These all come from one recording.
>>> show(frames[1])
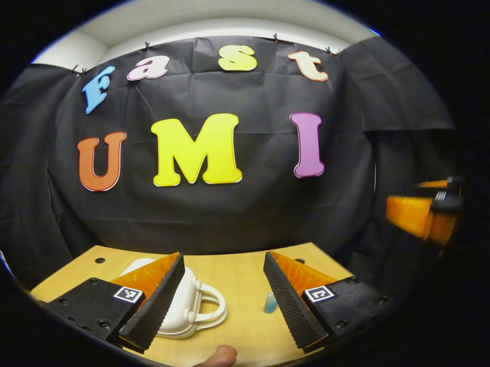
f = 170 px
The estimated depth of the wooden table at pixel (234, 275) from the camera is 44.3 centimetres.
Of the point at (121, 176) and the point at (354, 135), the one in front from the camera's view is the point at (121, 176).
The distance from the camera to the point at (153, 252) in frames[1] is 50.7 centimetres.
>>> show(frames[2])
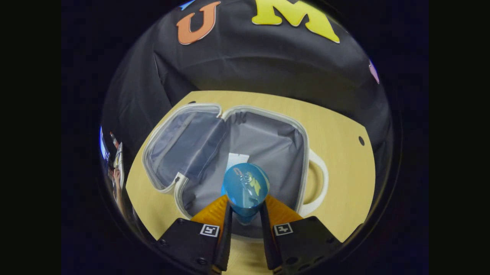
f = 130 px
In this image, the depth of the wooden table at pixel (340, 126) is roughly 34.9 centimetres.
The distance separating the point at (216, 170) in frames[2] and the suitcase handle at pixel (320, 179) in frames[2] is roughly 27.3 centimetres.
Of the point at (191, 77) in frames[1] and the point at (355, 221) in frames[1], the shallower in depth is the point at (191, 77) in frames[1].
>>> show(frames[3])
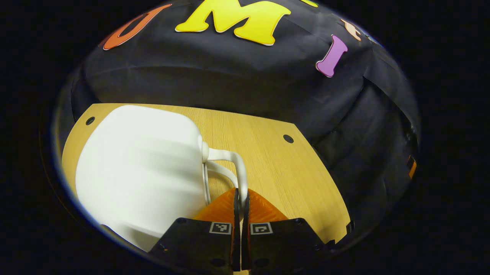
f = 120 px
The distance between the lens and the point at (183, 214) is 9.1 centimetres.
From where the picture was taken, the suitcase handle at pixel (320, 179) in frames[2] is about 27.6 centimetres away.
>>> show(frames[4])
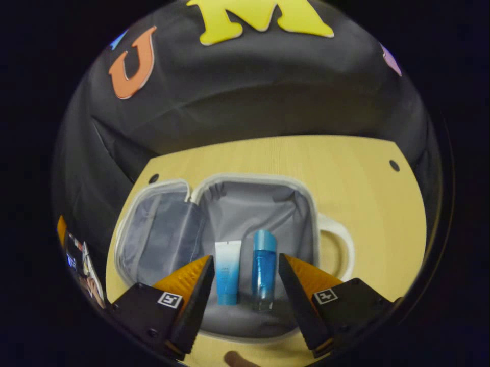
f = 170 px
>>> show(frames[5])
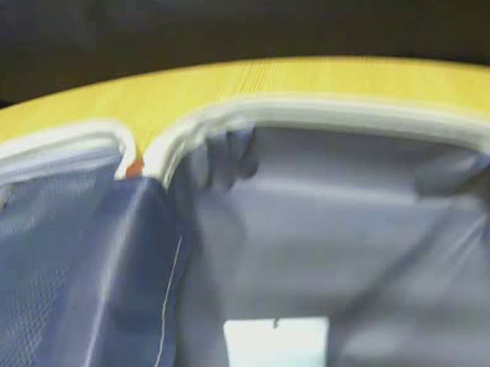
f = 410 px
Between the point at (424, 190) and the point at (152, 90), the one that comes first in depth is the point at (424, 190).
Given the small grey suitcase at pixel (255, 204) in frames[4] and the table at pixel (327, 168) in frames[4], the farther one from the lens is the table.
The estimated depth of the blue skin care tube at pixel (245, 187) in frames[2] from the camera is 8.8 centimetres.
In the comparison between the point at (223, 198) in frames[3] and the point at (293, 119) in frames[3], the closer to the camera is the point at (223, 198) in frames[3].
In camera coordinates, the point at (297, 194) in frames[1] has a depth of 55.6 centimetres.
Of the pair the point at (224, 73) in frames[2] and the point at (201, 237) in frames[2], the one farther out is the point at (224, 73) in frames[2].
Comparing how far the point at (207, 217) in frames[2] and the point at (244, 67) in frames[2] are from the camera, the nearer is the point at (207, 217) in frames[2].
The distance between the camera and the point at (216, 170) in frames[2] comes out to 31.7 centimetres.
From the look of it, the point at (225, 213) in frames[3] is 8.3 centimetres from the camera.
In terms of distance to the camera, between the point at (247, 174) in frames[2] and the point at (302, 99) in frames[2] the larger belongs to the point at (302, 99) in frames[2].
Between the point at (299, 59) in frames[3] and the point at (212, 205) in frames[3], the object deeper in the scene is the point at (299, 59) in frames[3].
